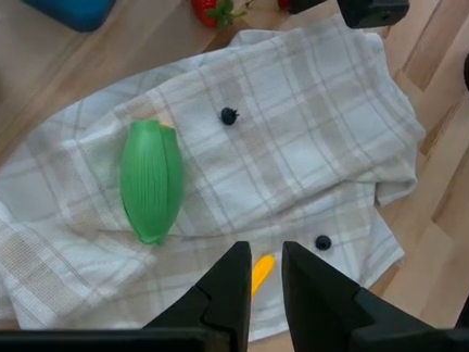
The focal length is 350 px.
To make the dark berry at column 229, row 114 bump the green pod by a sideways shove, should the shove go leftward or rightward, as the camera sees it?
leftward
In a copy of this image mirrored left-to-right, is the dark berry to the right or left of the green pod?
left
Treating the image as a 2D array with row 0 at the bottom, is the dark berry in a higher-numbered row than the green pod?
yes
